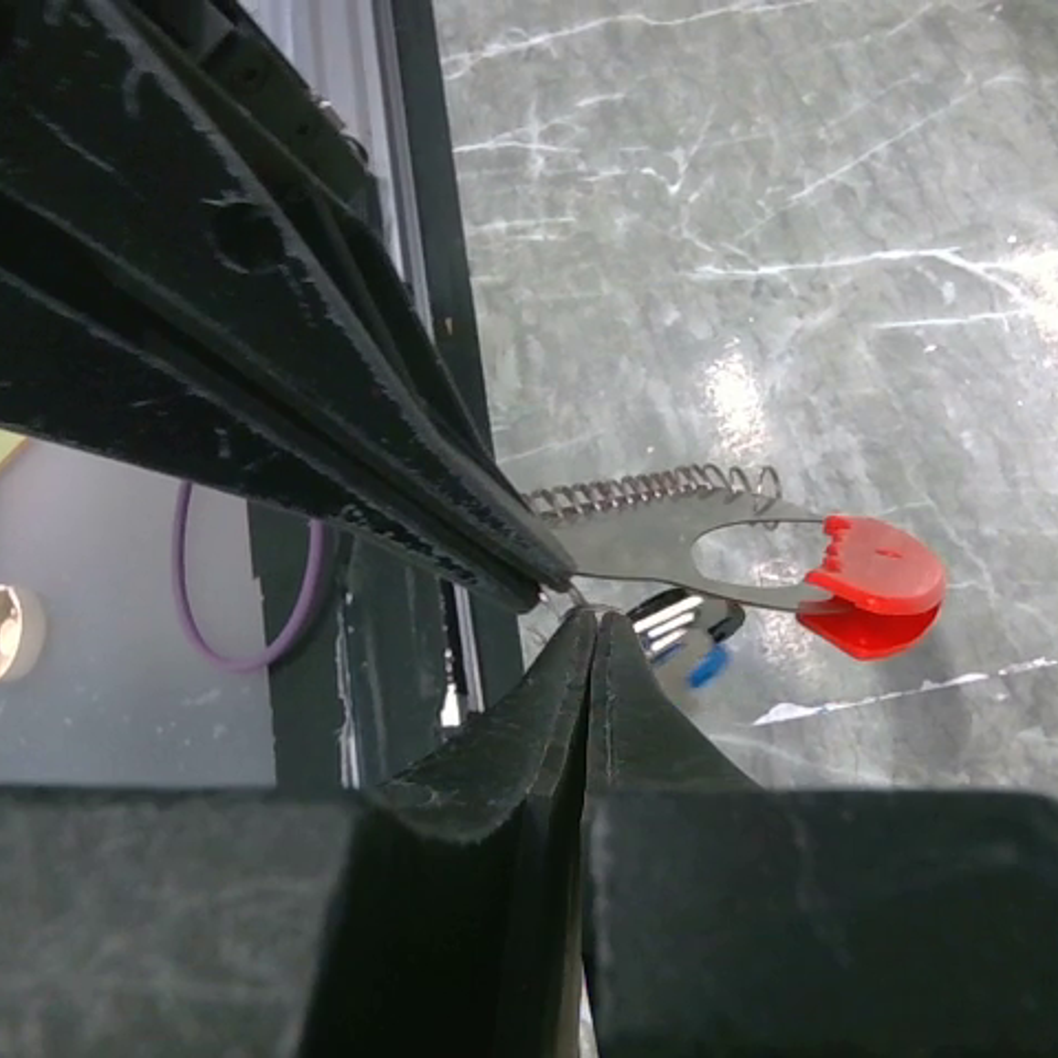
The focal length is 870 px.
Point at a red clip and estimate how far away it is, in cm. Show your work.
Position in the image: (882, 574)
Opposite edges: (815, 571), (938, 613)
Span in the image = sqrt((938 - 815)^2 + (613 - 571)^2) = 130 px
Physical span: about 2.8 cm
Depth = focal length * physical span / span in the image = 870 * 2.8 / 130 = 18.7 cm
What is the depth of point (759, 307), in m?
0.372
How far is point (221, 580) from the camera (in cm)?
49.1
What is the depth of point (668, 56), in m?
0.418
